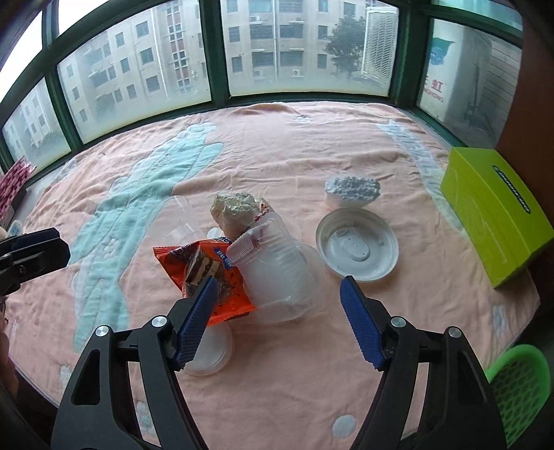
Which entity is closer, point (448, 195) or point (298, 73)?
point (448, 195)

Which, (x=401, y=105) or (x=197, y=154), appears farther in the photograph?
(x=401, y=105)

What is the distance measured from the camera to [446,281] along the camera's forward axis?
0.188 meters

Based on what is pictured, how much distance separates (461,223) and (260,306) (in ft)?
1.048

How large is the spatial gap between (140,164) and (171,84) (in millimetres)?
319

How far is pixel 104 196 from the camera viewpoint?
31.6 cm

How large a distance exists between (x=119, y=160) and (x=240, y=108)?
344mm

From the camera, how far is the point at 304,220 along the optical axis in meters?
0.260

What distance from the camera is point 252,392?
13.7 cm

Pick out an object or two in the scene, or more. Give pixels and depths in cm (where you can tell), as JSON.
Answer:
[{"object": "clear cup", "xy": [180, 222]}, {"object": "pink blanket", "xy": [312, 363], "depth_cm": 15.3}, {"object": "white round lid", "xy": [357, 248], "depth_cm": 22.2}, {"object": "white foam chunk", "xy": [351, 190], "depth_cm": 21.1}, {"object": "green mesh basket", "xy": [519, 388]}, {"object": "lime-green tissue box", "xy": [495, 211]}]

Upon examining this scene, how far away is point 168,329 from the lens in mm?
67

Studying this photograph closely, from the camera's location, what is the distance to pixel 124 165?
1.255 feet

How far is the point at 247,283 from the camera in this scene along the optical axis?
0.550 feet

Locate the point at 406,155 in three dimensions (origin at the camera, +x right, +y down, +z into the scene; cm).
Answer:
(25.5, -13.8, 35.7)

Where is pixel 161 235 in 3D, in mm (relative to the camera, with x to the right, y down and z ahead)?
(-156, 15, 252)

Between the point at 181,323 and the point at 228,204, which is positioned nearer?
the point at 181,323

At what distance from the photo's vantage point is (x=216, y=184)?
1.015 feet

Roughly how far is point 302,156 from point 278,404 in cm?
34.7
